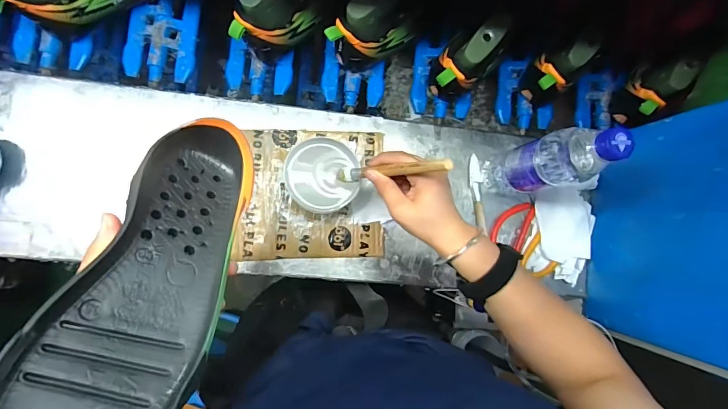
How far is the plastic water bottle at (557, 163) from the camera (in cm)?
48.4
